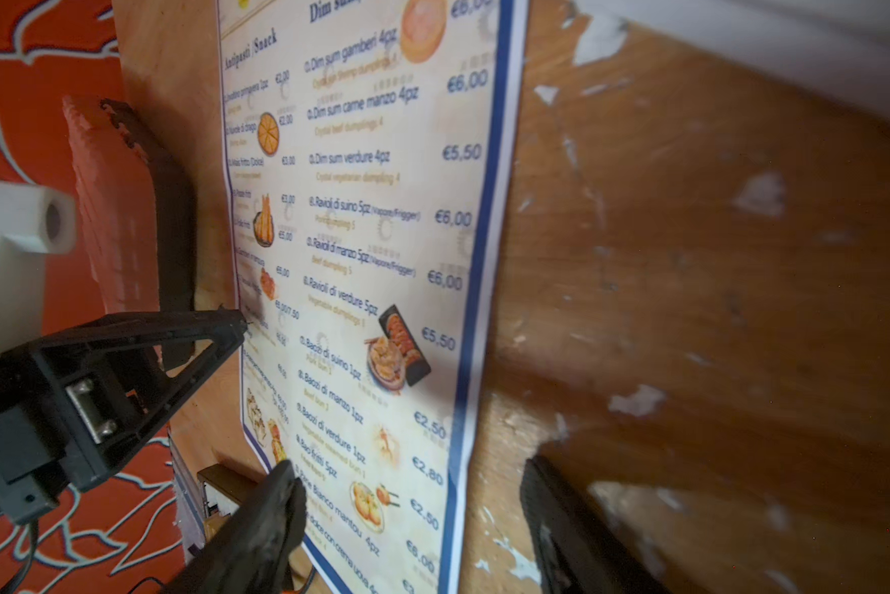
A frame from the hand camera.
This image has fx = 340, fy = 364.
- Quick one: is the flexible glossy white menu sheet at (372, 79) leftward of the tool tip? Write 1 for yes and 0 for no.
= 1
- Does the TCP fall short of the flexible glossy white menu sheet at (372, 79) after 5 in along its heading? Write 1 for yes and 0 for no.
= 0
